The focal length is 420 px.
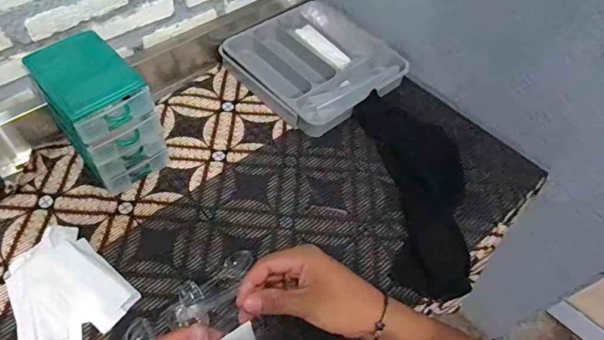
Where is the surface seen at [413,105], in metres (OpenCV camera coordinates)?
(0.252, -0.146, 0.977)

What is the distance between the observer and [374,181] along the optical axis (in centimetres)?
85.8

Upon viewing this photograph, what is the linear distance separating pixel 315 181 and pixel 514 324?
1.036 m

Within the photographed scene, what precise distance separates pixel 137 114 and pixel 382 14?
71.5 centimetres

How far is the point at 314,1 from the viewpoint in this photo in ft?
3.725

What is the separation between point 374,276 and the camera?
0.733 metres

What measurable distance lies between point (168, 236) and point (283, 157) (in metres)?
0.282

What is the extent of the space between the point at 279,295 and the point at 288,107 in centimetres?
58.6

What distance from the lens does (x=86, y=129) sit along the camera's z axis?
2.182 feet

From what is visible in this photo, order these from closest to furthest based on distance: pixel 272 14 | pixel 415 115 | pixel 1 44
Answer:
pixel 1 44 < pixel 415 115 < pixel 272 14

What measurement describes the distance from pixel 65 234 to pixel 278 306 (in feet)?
1.652

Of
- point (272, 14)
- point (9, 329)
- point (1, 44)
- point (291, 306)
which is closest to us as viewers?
point (291, 306)

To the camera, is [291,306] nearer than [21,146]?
Yes

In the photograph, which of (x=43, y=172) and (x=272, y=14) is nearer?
(x=43, y=172)

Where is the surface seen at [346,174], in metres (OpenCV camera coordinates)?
(0.091, 0.009, 0.864)

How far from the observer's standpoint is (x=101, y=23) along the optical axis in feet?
2.661

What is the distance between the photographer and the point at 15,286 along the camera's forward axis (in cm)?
64.5

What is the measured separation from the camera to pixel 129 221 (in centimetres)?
75.8

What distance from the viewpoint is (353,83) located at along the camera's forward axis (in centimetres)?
96.9

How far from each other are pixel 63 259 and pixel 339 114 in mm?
597

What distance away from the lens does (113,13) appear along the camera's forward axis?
811mm

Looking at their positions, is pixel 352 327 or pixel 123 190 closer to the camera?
pixel 352 327

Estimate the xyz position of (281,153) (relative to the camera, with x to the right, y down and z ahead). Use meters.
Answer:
(-0.044, -0.035, 0.886)
